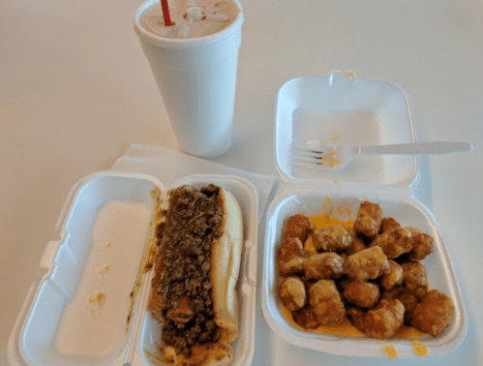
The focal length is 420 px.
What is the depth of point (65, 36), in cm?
48.7
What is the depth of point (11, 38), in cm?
48.3
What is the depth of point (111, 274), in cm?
30.8
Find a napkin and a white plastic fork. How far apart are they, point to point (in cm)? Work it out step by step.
Napkin: pixel (185, 167), depth ≈ 35.6 cm
White plastic fork: pixel (348, 153), depth ≈ 34.8 cm
Difference in the image plane ≈ 13.8 cm
Depth difference = 35.6 - 34.8 = 0.8 cm
Total distance = √(difference in the image plane² + depth difference²) = √(13.8² + 0.8²) = 13.8 cm
